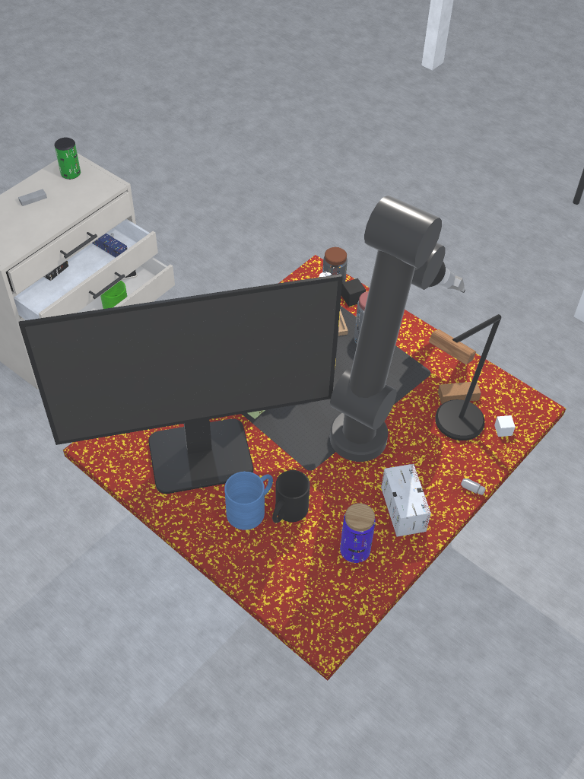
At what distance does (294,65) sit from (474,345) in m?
1.93

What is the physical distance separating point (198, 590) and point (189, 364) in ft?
3.61

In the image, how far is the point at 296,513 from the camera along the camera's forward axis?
1961 millimetres

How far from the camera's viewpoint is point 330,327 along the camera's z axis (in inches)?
72.59

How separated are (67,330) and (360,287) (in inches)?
36.13

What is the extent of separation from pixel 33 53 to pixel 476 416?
3360 mm

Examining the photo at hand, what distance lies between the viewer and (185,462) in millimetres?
2068

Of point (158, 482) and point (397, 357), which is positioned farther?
point (397, 357)

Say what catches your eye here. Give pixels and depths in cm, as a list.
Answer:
- plug (473, 486): 203.0 cm
- block (504, 426): 211.9 cm

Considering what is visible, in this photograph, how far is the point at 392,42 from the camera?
4.63 m

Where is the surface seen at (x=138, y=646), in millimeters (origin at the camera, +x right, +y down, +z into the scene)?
(-433, 726, 2609)

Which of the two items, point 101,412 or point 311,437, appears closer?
point 101,412

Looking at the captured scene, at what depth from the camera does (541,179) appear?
13.023 ft

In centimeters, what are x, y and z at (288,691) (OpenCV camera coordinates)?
(-0.9, 82.9, 253.7)

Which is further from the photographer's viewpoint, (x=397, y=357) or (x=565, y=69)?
(x=565, y=69)

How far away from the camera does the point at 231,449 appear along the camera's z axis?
6.865 ft

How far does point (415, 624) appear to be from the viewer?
266.6cm

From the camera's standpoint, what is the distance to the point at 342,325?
7.705ft
